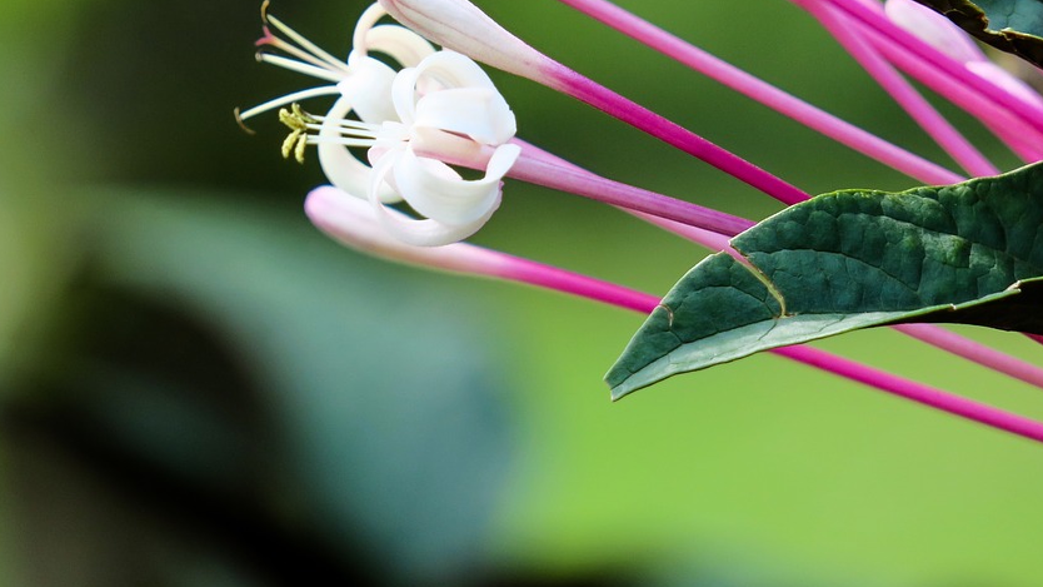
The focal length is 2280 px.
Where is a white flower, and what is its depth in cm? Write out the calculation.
Location: (398, 127)
Edge pixels: (267, 34), (500, 197)
Size in the image = √((500 - 267)² + (197 - 34)²) = 284 px
Physical size ≈ 2.4 cm
Depth = focal length · physical size / size in the image = 2280 · 2.4 / 284 = 19.3 cm
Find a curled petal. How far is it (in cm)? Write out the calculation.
Location: (439, 197)
Edge pixels: (372, 205), (502, 188)
Size in the image = √((502 - 372)² + (205 - 188)²) = 131 px
Physical size ≈ 1.1 cm
Depth = focal length · physical size / size in the image = 2280 · 1.1 / 131 = 19.1 cm
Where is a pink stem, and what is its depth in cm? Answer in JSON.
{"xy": [618, 297], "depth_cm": 20.1}
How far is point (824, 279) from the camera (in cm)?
16.4
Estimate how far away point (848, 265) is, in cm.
16.5
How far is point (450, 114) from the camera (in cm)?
19.0
